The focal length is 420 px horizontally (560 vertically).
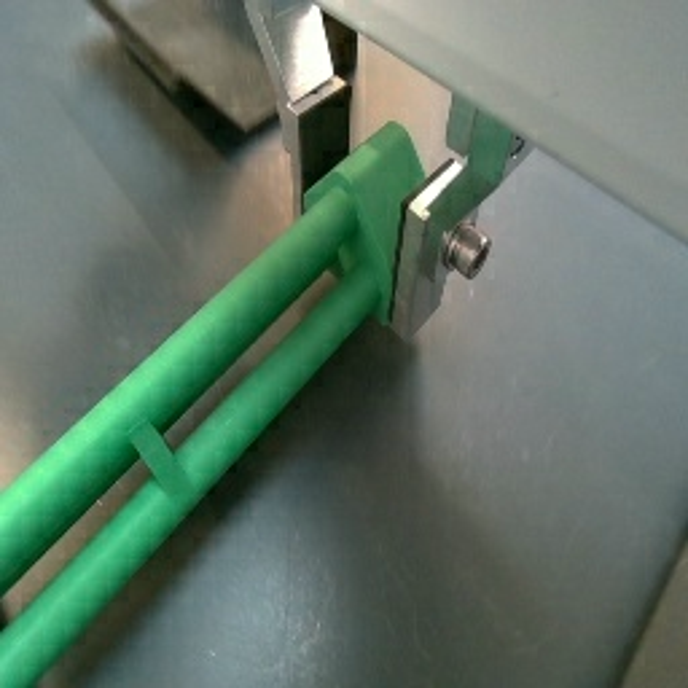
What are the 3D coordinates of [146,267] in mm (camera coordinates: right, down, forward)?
(-77, -24, 171)

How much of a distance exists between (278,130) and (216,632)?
0.560 ft

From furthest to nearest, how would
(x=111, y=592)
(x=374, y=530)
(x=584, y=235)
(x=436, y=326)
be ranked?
1. (x=584, y=235)
2. (x=436, y=326)
3. (x=374, y=530)
4. (x=111, y=592)

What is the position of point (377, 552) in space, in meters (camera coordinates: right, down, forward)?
(0.012, 0.045, 0.124)

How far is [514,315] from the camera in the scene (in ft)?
0.53

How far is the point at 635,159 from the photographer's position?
0.05m

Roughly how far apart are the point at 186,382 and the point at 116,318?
0.238 feet

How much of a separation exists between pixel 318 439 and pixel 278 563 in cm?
3.2

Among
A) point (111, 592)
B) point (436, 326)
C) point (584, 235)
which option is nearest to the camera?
point (111, 592)

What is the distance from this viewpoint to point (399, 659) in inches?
4.39

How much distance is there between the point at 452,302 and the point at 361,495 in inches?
2.75

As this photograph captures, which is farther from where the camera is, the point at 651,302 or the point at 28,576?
the point at 651,302

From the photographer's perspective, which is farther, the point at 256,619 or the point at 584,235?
the point at 584,235

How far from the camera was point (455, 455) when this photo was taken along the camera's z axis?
13.7 centimetres

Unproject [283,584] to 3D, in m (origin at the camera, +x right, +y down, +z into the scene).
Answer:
(-0.015, 0.051, 0.119)

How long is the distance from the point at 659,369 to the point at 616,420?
0.03 m

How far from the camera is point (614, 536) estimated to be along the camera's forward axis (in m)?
0.13

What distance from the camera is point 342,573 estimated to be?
4.76 inches

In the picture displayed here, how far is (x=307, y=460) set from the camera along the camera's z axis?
13.6cm

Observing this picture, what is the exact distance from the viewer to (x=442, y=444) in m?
0.14

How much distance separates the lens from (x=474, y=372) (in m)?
0.15
